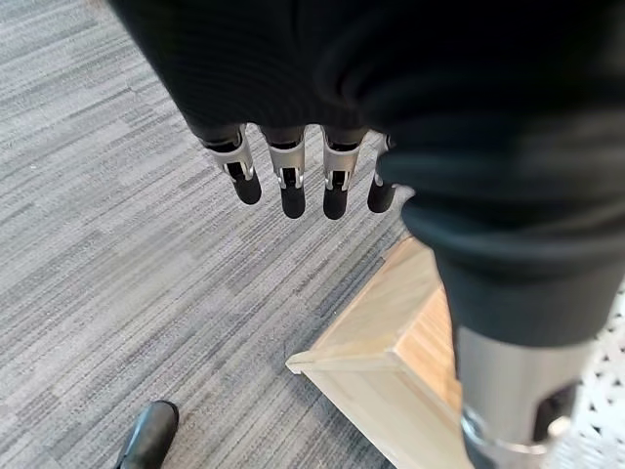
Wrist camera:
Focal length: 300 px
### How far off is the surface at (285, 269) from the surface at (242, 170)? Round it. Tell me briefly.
About 0.48 m.

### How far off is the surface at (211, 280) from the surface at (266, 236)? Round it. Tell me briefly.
About 0.14 m.

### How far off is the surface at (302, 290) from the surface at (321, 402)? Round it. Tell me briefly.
About 0.21 m.

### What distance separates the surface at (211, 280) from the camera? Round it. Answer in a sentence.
The depth is 0.58 m.

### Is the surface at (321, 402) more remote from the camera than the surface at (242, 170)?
yes

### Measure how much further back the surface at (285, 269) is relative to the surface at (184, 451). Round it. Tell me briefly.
Just about 0.13 m.

